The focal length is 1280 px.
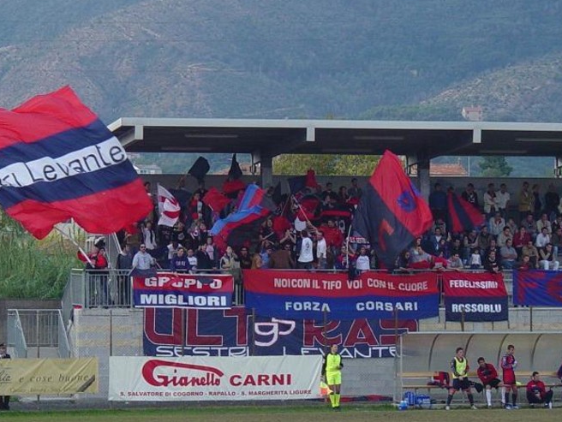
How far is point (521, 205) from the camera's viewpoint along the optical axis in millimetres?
41468

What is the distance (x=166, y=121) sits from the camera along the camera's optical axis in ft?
119

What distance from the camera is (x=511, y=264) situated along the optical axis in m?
37.7

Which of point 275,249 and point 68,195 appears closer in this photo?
point 68,195

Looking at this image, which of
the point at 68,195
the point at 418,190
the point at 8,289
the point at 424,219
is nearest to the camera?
the point at 68,195

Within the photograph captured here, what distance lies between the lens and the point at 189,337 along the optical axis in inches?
1361

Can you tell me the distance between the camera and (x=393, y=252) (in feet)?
115

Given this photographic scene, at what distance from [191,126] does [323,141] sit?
20.0 ft

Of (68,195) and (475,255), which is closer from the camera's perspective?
(68,195)

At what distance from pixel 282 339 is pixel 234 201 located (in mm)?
5243

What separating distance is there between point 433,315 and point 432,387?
9.73ft

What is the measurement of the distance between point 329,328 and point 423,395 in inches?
141

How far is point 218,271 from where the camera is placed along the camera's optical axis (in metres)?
35.4

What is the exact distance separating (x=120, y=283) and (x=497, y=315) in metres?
10.6

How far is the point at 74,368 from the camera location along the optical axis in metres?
32.0

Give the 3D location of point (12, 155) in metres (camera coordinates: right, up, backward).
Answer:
(-6.25, 1.30, -29.84)

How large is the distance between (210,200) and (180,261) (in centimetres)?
415

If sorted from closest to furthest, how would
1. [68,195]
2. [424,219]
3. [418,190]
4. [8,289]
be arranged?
1. [68,195]
2. [424,219]
3. [418,190]
4. [8,289]

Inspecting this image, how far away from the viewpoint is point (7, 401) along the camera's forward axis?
31.9 m

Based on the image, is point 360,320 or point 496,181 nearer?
point 360,320

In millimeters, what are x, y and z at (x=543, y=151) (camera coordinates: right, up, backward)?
(9052, 2067, -44211)

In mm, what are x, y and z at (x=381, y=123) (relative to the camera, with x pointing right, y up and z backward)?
(2948, 2559, -37553)

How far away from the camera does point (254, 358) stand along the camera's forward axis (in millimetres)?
32578
